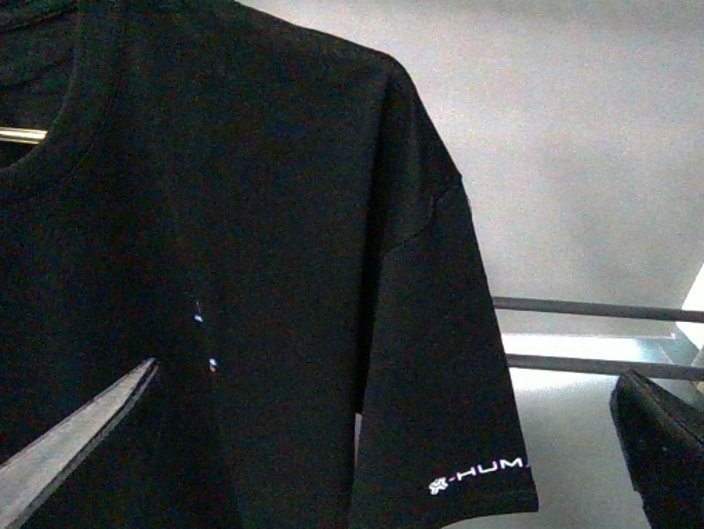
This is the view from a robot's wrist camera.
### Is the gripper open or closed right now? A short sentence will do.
The gripper looks open, with its fingers wide apart at the two sides of the view.

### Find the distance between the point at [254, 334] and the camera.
32.7 cm or so.

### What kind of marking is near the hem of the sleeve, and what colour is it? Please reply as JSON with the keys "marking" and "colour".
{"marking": "printed logo with lettering", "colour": "white"}

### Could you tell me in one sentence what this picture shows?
A black short-sleeved T-shirt hangs in front of a pale grey background with dark horizontal bars, with parts of a gripper at the lower edges of the view.

